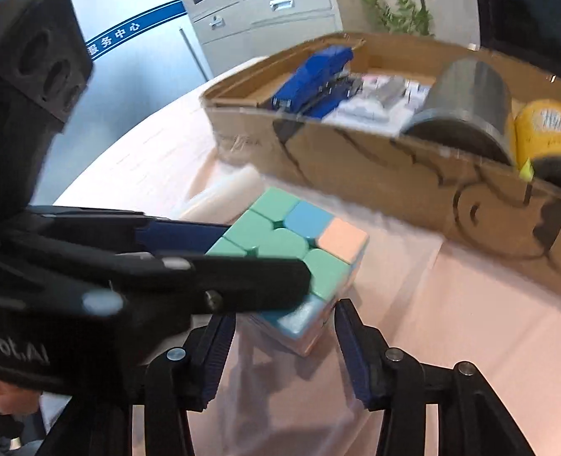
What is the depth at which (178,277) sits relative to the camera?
46 millimetres

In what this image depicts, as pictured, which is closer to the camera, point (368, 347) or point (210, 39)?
point (368, 347)

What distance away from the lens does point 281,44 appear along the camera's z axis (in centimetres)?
77.0

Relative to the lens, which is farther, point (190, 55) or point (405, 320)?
point (190, 55)

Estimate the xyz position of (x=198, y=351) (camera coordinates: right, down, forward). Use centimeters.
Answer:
(-2.5, 3.8, 6.9)

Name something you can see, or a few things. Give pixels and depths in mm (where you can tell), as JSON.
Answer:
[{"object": "blue stapler", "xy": [312, 73], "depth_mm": 168}, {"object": "cardboard box", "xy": [387, 173], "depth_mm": 132}, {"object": "pink tablecloth", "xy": [505, 344]}]

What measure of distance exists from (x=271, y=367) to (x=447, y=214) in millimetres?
126

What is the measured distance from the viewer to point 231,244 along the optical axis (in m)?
0.091

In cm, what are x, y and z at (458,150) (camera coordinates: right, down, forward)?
(8.7, -3.9, 10.0)

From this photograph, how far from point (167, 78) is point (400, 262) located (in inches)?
58.41

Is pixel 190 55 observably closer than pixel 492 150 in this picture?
No

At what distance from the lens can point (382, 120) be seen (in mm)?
158

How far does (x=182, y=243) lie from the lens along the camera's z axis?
10.4cm

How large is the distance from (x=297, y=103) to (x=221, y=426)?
0.206 metres

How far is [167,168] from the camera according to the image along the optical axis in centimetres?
29.0

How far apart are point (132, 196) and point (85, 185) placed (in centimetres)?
21.1

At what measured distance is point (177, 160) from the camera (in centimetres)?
29.7

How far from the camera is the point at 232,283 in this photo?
0.177 feet
